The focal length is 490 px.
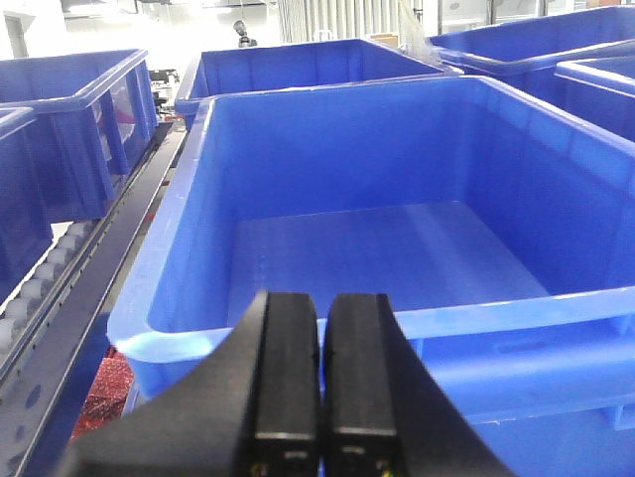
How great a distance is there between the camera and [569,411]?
8.25 inches

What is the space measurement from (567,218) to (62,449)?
1.382 feet

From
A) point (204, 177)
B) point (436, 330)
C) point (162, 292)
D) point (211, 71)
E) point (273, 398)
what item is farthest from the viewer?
point (211, 71)

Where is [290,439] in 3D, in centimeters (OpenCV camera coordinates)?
(-0.2, 3.4, 7.5)

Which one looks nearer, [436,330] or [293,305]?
[293,305]

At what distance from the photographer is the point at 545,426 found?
0.213 metres

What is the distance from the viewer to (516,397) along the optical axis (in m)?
0.189

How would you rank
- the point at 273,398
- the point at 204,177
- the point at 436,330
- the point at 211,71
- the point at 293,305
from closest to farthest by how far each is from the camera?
1. the point at 273,398
2. the point at 293,305
3. the point at 436,330
4. the point at 204,177
5. the point at 211,71

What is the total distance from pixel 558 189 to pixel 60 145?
0.555m

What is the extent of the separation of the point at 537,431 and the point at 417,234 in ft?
1.160

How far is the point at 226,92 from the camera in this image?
1009 millimetres

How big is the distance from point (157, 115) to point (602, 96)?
0.785 meters

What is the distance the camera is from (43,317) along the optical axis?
51.4 centimetres

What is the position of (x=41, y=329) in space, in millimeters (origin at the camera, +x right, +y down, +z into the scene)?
(-271, 115, 505)

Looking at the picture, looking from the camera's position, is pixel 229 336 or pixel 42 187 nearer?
pixel 229 336

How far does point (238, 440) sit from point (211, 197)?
0.373 m

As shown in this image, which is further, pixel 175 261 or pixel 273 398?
pixel 175 261

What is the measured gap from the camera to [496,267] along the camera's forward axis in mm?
483

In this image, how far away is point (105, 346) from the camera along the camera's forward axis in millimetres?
446

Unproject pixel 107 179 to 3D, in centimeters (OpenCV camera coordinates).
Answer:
(-26.9, -5.1, 66.8)

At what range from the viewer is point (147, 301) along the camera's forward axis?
208 millimetres

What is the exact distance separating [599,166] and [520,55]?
26.45 inches

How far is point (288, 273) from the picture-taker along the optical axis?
1.662 feet
